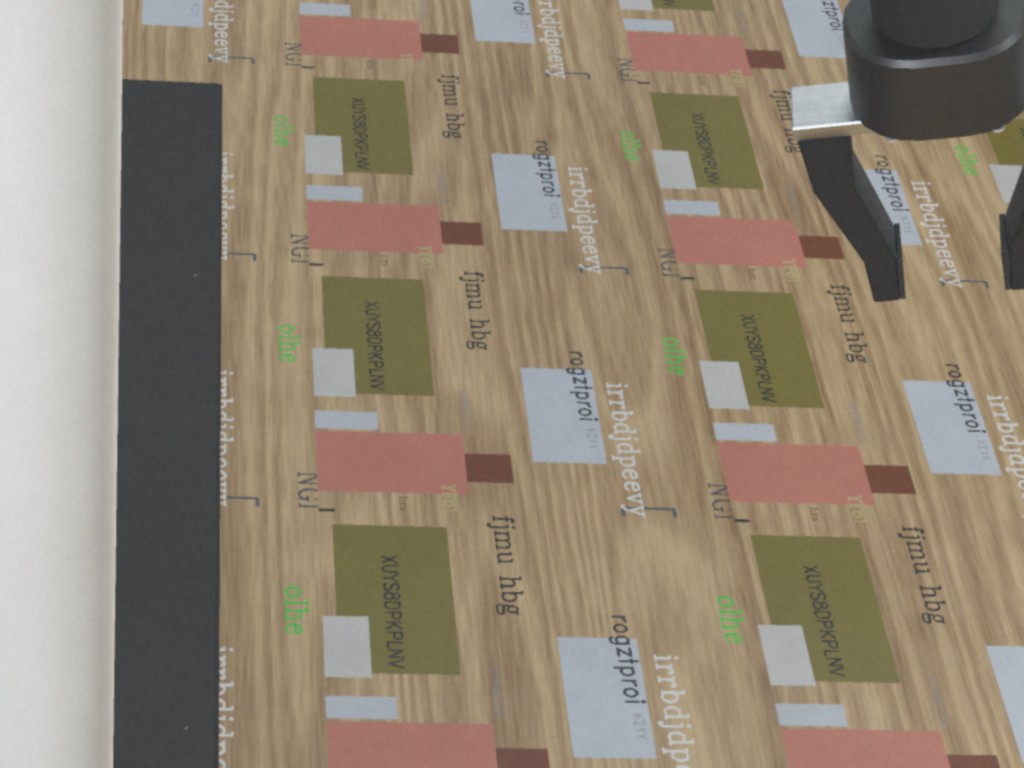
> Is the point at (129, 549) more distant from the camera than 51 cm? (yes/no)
Yes.
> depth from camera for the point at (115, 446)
Approximately 63.9 cm.
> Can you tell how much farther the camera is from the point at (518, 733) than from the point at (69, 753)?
Approximately 138.1 cm.
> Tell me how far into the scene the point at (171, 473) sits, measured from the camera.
Approximately 117.6 cm.
